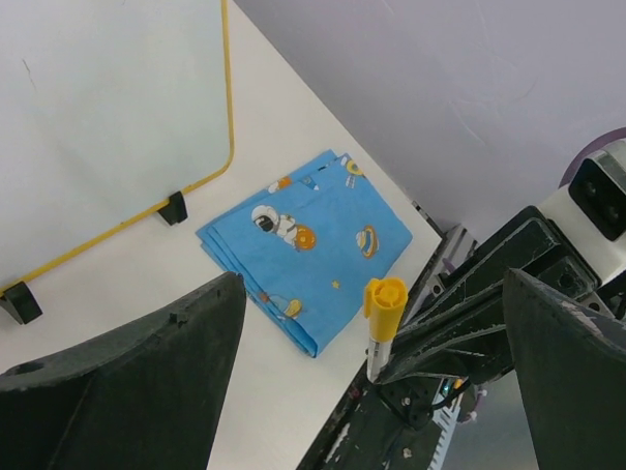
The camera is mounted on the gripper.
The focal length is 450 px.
Give the along-axis distance from the fingertip plane to the yellow curved stroke.
=> 19.3 centimetres
Estimate the distance between the camera and the yellow cap.
=> 15.0 centimetres
left/right distance from the fingertips to the yellow cap
=> right by 0.4 centimetres
